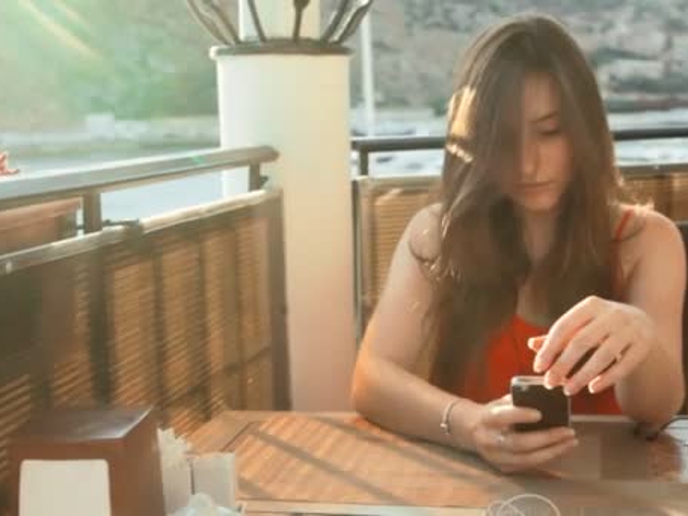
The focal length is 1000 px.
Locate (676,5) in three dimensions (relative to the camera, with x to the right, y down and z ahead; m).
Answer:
(1.84, -1.40, 5.49)

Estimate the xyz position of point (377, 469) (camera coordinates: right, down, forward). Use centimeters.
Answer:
(4, 28, 131)

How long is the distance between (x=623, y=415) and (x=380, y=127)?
3.20m

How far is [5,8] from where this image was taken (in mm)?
3252

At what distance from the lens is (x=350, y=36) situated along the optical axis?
7.80 ft

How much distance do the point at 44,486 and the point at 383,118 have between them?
381cm

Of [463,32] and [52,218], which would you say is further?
[463,32]

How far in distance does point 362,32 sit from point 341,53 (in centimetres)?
125

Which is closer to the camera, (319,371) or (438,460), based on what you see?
(438,460)

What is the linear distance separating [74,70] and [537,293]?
2708mm

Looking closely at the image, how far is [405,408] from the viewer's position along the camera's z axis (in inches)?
57.8

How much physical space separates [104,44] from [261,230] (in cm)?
150

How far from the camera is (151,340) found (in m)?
1.61

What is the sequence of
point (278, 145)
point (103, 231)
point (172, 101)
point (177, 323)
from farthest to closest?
point (172, 101) → point (278, 145) → point (177, 323) → point (103, 231)

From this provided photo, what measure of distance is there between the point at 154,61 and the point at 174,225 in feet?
6.50

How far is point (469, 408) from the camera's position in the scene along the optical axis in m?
1.37

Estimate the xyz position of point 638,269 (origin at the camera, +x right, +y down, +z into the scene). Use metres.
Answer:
(0.49, 0.02, 1.66)

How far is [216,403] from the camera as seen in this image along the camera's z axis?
1891 millimetres

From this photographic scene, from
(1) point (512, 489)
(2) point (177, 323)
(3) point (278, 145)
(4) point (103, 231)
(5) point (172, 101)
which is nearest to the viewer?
(1) point (512, 489)

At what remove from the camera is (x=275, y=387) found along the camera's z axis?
2.25 metres

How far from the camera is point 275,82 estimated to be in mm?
2258

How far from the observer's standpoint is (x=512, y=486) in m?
1.22

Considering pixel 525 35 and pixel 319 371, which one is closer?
pixel 525 35
